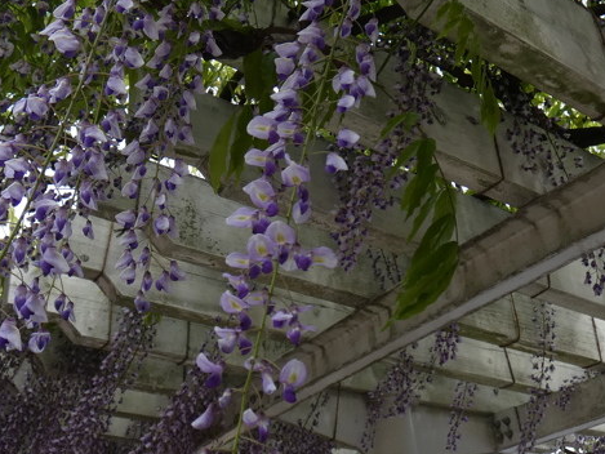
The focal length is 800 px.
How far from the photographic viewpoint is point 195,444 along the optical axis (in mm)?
4137

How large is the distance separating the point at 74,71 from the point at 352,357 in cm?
219

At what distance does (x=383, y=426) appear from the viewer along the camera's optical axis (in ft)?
15.2

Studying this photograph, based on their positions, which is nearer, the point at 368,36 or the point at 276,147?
the point at 276,147

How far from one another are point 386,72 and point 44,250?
1510 millimetres

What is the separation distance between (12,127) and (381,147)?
1.07 metres

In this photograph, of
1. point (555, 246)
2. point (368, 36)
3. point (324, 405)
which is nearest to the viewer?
point (368, 36)

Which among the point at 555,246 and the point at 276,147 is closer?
the point at 276,147

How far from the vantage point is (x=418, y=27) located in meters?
2.53

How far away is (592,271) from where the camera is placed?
3681 millimetres

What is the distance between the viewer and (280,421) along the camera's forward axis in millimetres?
4483

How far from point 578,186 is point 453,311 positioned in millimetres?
667

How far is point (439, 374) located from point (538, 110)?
2.31 m

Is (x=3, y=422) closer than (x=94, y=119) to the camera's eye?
No

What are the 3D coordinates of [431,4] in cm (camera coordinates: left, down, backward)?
(-30, -53, -198)

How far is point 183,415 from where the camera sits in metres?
3.74

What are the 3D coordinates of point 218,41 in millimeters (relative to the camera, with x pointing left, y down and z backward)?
(255, -547, -2400)

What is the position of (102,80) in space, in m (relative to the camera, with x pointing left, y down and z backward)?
(0.43, -0.31, -1.70)

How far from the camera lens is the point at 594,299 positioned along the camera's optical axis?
141 inches

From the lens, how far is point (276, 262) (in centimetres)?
124

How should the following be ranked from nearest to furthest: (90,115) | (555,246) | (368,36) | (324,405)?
(90,115) → (368,36) → (555,246) → (324,405)

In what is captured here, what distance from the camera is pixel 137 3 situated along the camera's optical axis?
5.70 ft

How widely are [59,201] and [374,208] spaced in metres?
1.39
